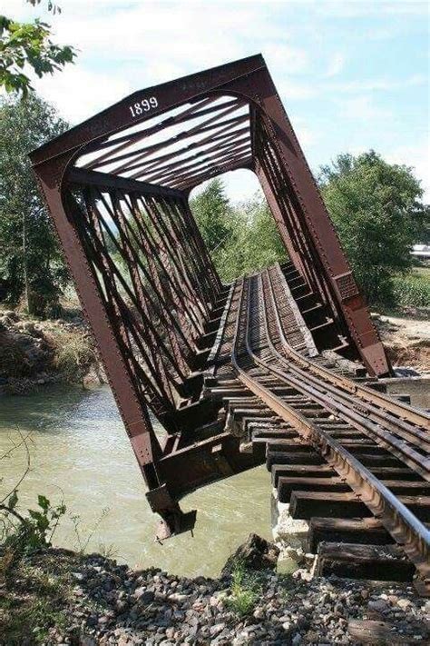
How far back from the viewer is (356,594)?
403cm

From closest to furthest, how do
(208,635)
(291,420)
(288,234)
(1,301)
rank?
(208,635), (291,420), (288,234), (1,301)

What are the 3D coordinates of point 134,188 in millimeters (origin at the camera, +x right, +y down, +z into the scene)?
(-1387, -2319, 10234)

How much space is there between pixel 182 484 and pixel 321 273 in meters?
5.24

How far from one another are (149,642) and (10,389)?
1957cm

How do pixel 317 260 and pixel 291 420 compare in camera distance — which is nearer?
pixel 291 420

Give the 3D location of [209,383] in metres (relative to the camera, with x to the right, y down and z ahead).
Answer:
(-0.07, 0.76, 7.36)

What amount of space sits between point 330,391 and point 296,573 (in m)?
1.79

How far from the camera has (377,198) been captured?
33594 mm

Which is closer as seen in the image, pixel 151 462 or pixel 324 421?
pixel 324 421

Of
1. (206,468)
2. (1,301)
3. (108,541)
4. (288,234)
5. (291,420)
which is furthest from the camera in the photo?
(1,301)

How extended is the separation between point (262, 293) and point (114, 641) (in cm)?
1258

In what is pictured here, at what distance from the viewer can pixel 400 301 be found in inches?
1485

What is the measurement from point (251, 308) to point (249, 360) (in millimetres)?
5538

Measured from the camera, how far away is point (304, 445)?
13.9 ft

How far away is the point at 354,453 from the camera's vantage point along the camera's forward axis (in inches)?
157

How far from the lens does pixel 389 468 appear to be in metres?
3.75

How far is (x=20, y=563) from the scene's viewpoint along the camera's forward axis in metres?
5.27

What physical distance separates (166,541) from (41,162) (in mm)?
5994

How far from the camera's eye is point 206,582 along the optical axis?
5.00 meters

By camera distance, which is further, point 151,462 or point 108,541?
point 108,541

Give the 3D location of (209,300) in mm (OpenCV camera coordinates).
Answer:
(-178, -685, 17891)

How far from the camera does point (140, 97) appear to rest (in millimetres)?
6562
